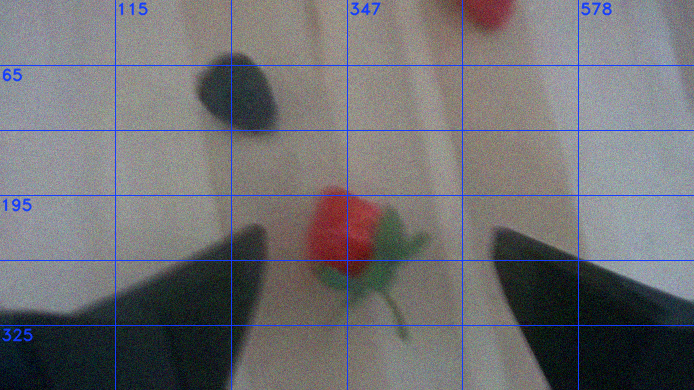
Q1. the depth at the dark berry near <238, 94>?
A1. It's roughly 0.125 metres from the lens.

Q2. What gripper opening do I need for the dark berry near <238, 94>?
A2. Roughly 0.029 metres.

